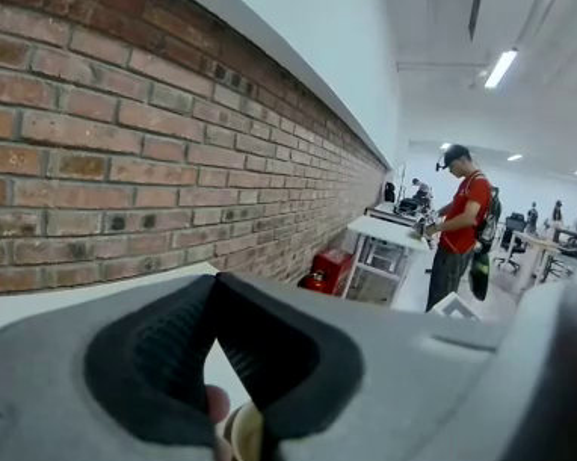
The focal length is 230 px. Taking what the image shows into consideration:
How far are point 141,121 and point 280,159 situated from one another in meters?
0.601

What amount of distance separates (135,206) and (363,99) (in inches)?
53.87

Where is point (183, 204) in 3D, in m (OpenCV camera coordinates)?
(-0.265, -0.058, 0.541)

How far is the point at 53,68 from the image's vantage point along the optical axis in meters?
0.171

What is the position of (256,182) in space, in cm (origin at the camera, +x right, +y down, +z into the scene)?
(-11.0, -16.8, 79.3)

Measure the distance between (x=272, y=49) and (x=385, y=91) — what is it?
1994 millimetres

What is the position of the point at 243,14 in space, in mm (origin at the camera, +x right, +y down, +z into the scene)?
(-64, -456, 344)

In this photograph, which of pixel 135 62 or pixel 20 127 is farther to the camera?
pixel 135 62

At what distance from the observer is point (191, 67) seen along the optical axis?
403 mm

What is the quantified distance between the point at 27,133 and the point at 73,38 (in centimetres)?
18.9

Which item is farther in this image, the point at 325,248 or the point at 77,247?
the point at 325,248

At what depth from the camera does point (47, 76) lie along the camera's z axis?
16.9cm

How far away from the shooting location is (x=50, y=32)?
0.135 m

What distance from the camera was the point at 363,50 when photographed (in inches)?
42.23

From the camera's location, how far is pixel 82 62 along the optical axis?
0.207 metres

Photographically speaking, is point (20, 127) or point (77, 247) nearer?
point (20, 127)

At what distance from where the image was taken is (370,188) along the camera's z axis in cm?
326.7

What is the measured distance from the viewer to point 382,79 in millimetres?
1762

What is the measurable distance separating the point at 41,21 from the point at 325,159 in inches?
54.23

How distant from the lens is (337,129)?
1396 mm

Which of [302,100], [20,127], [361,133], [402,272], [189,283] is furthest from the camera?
[402,272]

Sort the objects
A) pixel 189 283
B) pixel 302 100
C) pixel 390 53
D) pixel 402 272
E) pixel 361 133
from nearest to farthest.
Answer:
1. pixel 189 283
2. pixel 302 100
3. pixel 361 133
4. pixel 402 272
5. pixel 390 53

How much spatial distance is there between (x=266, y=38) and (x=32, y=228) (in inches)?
27.00
